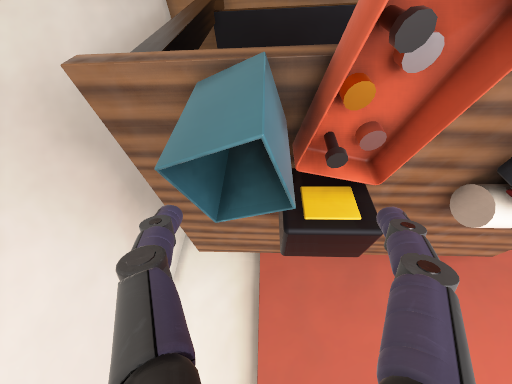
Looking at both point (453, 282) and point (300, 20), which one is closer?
point (453, 282)

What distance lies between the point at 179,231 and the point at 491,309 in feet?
3.73

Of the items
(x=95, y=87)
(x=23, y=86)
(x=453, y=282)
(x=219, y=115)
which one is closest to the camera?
(x=453, y=282)

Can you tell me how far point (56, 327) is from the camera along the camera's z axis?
365 mm

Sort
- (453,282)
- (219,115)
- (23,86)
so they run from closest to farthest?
(453,282) → (219,115) → (23,86)

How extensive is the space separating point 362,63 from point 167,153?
228 millimetres

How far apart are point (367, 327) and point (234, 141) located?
0.74 m

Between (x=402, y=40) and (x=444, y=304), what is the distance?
0.19 metres

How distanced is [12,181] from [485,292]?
123.3cm

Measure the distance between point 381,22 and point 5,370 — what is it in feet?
2.19

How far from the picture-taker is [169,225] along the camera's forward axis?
0.11 meters

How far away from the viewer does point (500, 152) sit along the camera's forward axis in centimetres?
30.8

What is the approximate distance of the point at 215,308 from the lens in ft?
2.45

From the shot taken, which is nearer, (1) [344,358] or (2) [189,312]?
(1) [344,358]

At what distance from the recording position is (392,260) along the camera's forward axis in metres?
0.09

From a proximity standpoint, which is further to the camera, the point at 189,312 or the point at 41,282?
the point at 189,312

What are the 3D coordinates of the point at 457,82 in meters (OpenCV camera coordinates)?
(0.219, -0.119, 0.210)

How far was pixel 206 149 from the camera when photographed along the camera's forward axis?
13.5 centimetres

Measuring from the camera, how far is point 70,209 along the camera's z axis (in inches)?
15.41

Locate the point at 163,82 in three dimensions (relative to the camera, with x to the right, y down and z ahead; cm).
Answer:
(-11.5, -13.6, 24.1)

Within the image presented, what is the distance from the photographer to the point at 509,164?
31.5 centimetres

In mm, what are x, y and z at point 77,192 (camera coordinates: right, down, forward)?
(-374, 1, 406)

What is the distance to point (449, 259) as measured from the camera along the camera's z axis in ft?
2.31
